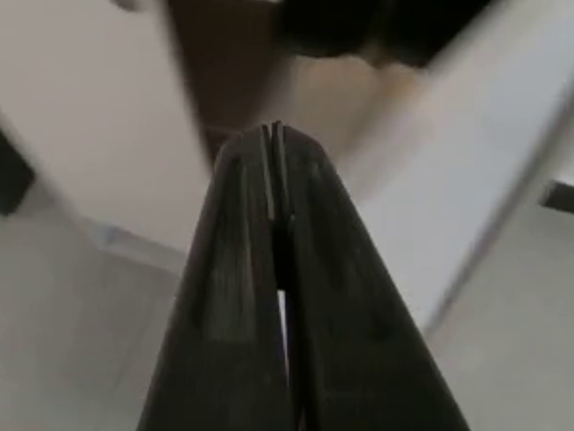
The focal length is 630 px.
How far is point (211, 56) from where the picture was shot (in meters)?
0.773

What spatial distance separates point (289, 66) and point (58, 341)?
2.060ft

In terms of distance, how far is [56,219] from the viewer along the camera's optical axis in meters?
1.129

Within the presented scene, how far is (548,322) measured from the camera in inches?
39.99

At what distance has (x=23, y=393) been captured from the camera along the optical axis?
1017 millimetres

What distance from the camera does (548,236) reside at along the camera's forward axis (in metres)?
1.065

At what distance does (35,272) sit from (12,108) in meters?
0.494

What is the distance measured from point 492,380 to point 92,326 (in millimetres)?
642

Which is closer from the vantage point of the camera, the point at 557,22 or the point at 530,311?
the point at 557,22

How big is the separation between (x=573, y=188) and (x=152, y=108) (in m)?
0.751

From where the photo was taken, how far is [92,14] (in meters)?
0.463

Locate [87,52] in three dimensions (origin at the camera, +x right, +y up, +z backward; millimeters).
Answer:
(-172, 139, -515)

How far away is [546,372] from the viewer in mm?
990

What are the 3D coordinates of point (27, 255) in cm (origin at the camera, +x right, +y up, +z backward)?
(-47.5, -7.3, -110.4)

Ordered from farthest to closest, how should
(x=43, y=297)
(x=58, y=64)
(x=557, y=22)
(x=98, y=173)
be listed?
(x=43, y=297)
(x=98, y=173)
(x=58, y=64)
(x=557, y=22)

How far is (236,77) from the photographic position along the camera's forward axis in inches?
29.87

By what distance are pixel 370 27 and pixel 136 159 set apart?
0.320m

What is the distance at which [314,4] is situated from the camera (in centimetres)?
48.4

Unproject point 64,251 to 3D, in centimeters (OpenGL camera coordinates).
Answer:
(-40.6, -6.5, -110.3)

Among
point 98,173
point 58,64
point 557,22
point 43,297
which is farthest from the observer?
point 43,297

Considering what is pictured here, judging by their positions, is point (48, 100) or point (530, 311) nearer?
point (48, 100)

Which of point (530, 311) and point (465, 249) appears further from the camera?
point (530, 311)

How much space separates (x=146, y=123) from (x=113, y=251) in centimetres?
54.6
